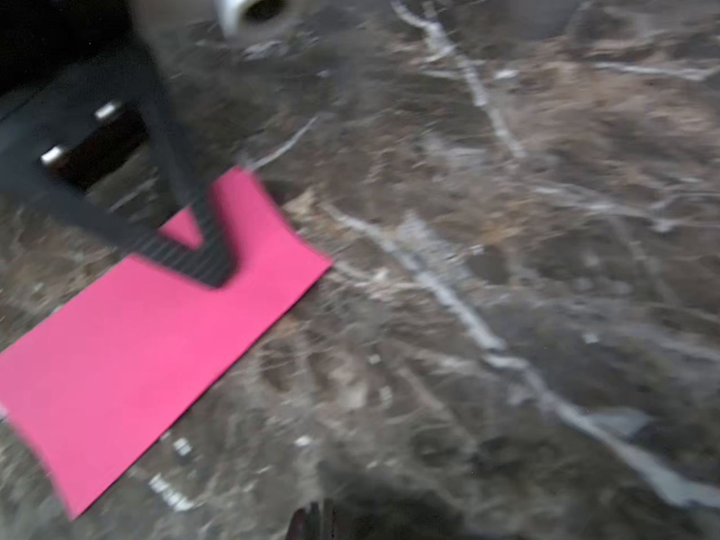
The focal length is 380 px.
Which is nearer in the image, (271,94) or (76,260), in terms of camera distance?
(76,260)

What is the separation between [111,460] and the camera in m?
0.12

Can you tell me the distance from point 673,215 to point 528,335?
0.07 meters

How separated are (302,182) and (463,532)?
0.15 meters

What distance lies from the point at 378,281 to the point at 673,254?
3.97 inches

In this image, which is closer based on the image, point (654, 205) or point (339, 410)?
point (339, 410)

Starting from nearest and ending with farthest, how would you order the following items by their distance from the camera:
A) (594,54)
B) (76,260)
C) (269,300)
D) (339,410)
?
(339,410)
(269,300)
(76,260)
(594,54)

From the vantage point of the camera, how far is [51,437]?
0.383ft

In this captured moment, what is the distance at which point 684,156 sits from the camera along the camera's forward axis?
17.2 cm

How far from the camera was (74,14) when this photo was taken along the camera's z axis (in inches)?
3.81

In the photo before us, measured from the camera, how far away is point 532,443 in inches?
4.44

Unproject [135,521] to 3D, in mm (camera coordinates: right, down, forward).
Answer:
(-71, 74, 105)

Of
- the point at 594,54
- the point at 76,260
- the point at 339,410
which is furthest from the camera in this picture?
the point at 594,54

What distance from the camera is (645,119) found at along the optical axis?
18.6 centimetres

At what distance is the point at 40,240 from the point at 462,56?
249 mm

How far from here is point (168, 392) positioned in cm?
12.6

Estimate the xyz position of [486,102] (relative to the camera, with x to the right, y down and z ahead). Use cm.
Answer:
(6.1, -7.6, 20.5)

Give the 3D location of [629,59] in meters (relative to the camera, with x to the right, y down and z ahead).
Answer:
(0.129, -0.095, 0.212)

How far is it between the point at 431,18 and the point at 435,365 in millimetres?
221

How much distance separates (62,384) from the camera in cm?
12.2

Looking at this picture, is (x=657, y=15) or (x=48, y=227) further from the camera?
(x=657, y=15)

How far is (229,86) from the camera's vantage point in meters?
0.25

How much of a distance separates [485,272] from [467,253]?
0.034 ft
